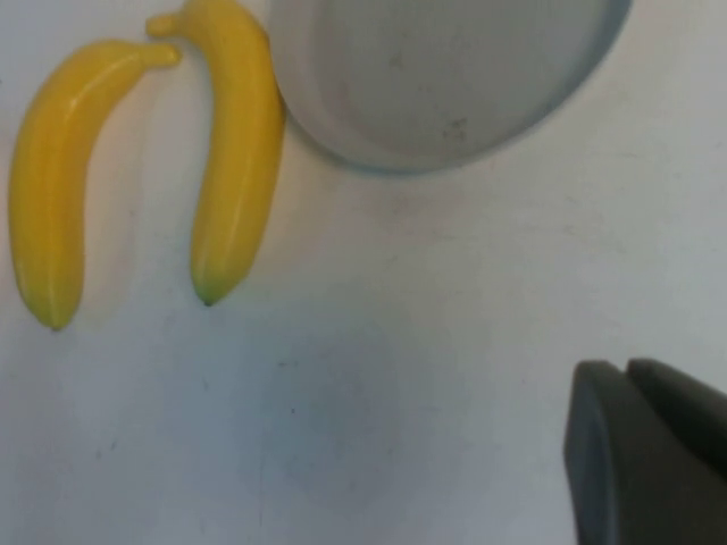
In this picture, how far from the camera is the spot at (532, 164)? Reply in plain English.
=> Depth: 32.7 centimetres.
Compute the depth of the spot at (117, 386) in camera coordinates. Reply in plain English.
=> The depth is 40.2 centimetres.
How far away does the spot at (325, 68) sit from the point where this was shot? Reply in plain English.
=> I'd estimate 37.8 centimetres.
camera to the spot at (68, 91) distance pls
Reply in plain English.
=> Approximately 41.2 centimetres.
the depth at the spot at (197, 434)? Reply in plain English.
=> 37.4 centimetres.
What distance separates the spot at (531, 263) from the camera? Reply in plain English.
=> 31.8 centimetres.
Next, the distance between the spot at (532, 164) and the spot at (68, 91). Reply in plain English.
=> approx 27.4 centimetres
